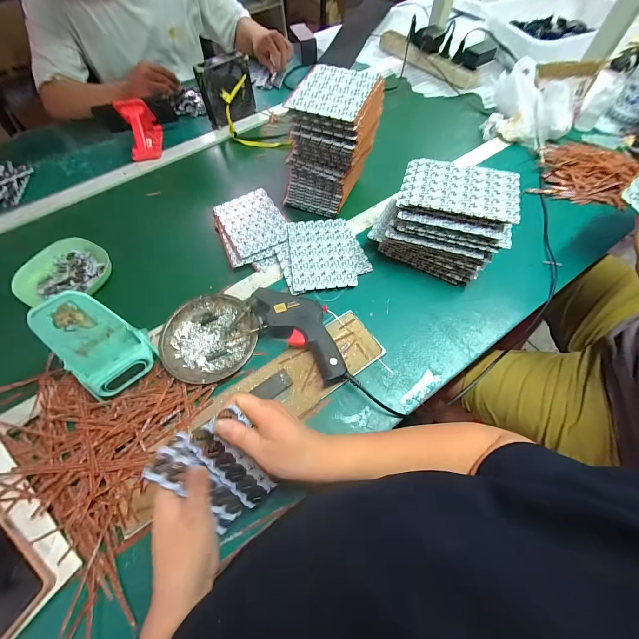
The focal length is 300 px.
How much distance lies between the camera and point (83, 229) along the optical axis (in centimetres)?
67.6

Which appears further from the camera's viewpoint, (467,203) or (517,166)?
(517,166)

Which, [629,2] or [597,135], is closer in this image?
[629,2]

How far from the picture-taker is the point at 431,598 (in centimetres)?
16.5

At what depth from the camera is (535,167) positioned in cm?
64.2

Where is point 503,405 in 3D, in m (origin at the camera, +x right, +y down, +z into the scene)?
(0.367, 0.171, 0.592)

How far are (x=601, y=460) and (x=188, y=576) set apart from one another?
2.144 feet

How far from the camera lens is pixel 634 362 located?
50.6 centimetres

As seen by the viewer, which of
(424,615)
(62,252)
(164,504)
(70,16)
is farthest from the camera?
(70,16)

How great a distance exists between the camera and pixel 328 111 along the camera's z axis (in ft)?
1.442

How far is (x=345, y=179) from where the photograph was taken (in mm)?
531

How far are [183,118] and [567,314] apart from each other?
1076mm

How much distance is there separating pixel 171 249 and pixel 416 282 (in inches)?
27.68

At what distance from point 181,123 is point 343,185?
0.531 meters

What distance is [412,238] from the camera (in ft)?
1.526

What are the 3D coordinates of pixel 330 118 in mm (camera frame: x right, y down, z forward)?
(16, -298, 441)

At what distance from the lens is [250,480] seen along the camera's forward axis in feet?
1.055

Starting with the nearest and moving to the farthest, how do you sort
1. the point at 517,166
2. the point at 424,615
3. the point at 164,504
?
the point at 424,615 → the point at 164,504 → the point at 517,166

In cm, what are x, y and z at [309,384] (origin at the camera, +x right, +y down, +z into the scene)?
(-1.5, 9.4, 42.7)

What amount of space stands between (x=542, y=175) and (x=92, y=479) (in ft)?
3.081

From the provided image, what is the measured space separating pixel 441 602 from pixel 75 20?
4.289 feet

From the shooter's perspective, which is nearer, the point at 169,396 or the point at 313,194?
the point at 169,396

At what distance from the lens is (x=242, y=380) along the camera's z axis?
431 mm
